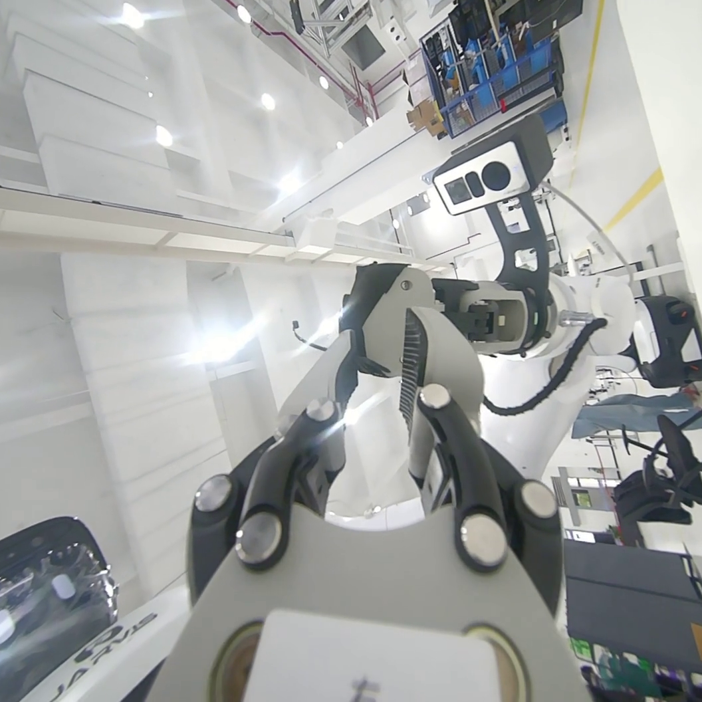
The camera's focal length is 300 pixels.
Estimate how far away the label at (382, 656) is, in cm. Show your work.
Actual size ~ 3.7 cm
Endpoints: (256, 656), (497, 656)
Size in the image = 497 - 256 = 241 px
Depth = focal length * actual size / size in the image = 300 * 3.7 / 241 = 4.6 cm
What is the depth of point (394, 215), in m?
7.527
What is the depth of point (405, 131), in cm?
465.0
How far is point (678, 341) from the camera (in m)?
2.132
